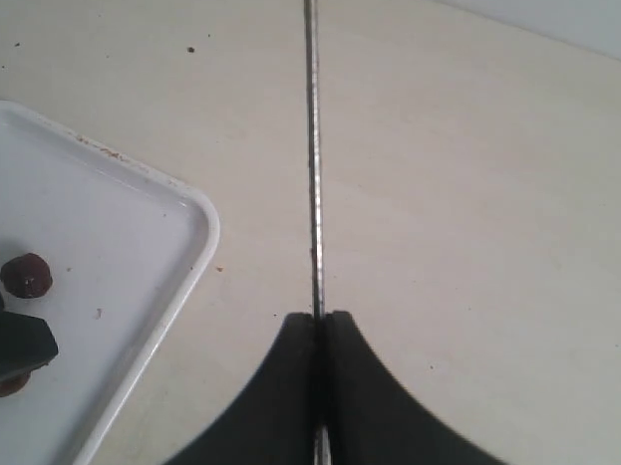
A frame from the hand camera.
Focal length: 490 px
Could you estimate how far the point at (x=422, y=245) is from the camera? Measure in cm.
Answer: 29.2 cm
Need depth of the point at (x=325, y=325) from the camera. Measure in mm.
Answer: 108 mm
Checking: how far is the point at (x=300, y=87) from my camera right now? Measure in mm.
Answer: 331 mm
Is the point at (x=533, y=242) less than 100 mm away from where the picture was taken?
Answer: no
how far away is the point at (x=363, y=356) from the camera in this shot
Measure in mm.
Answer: 94 mm
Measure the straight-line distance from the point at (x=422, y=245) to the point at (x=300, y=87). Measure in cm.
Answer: 13.5 cm
